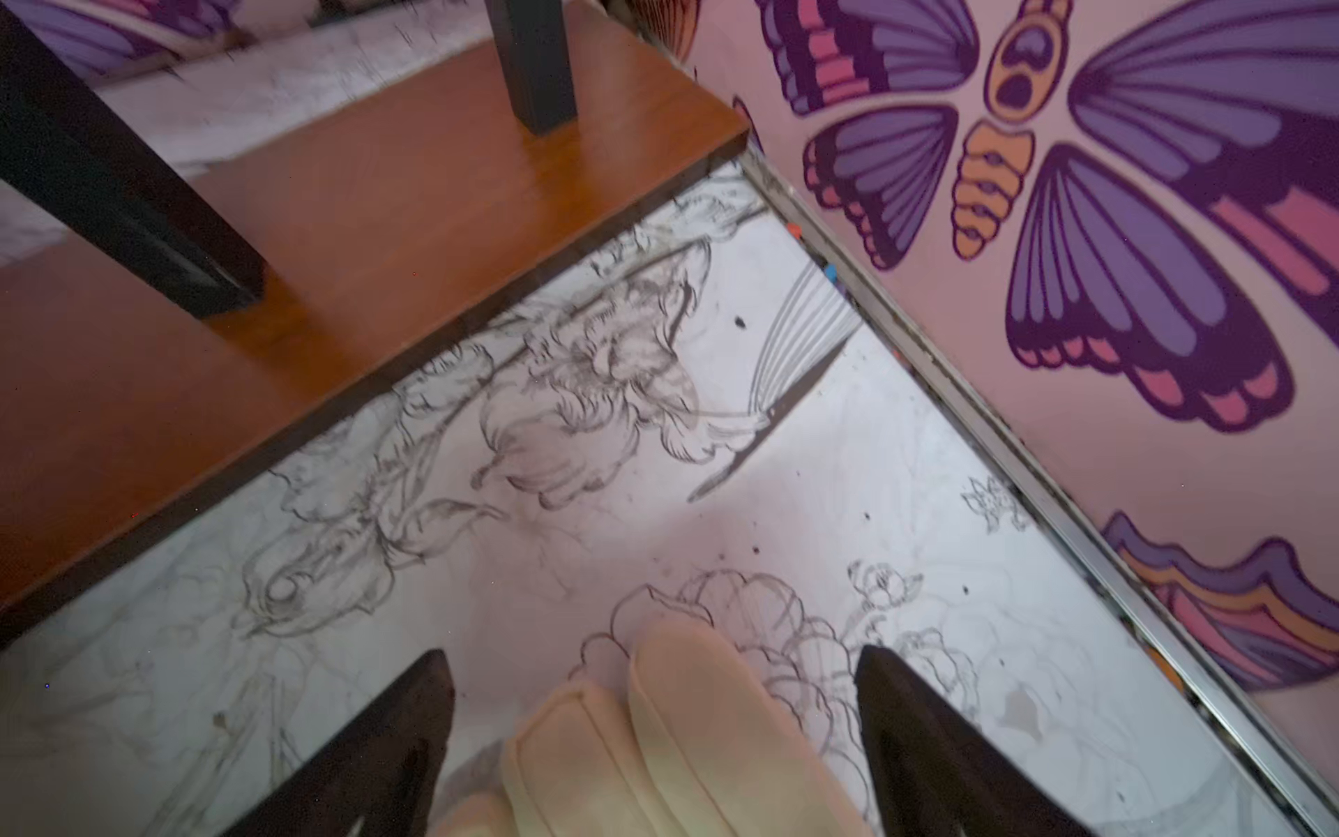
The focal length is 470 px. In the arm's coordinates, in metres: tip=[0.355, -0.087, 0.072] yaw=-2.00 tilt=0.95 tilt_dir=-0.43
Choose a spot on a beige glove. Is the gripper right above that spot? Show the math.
Beige glove: at (696, 740)
Going straight down, the gripper lands at: (659, 678)
Offset right in the picture ≈ 0.010 m
Offset up in the picture ≈ -0.013 m
Picture right, in the arm's axes = (cos(yaw), sin(yaw)) = (cos(-2.00), sin(-2.00)) = (-0.416, -0.909)
Picture up, in the arm's axes = (-sin(yaw), cos(yaw)) = (0.909, -0.416)
Move = offset right · picture right + offset up · picture up = 0.010 · (-0.416, -0.909) + (-0.013) · (0.909, -0.416) = (-0.016, -0.004) m
Goal = tip + move = (0.355, -0.087) + (-0.016, -0.004) = (0.339, -0.091) m
Distance to move = √((-0.016)² + (-0.004)²) = 0.016 m
Lined up (within 0.02 m)? 0.016 < 0.02, so yes
